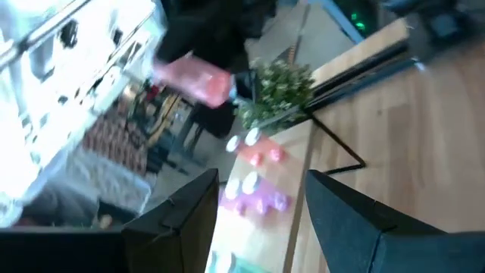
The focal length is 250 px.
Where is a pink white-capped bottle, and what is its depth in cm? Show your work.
Location: (236, 147)
Edges: (229, 141), (262, 160)
Apparent span = √((262 - 229)² + (160 - 141)²) = 38 px
Physical span ≈ 6.9 cm
Distance from the camera = focal length · physical span / apparent span = 250 · 6.9 / 38 = 45.4 cm
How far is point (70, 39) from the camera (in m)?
3.364
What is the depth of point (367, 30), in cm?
172.6
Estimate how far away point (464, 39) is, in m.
0.403
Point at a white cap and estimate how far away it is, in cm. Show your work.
Location: (253, 136)
Edges: (246, 143), (260, 129)
Apparent span = √((260 - 246)² + (143 - 129)²) = 20 px
Physical span ≈ 3.2 cm
Distance from the camera = focal length · physical span / apparent span = 250 · 3.2 / 20 = 40.0 cm
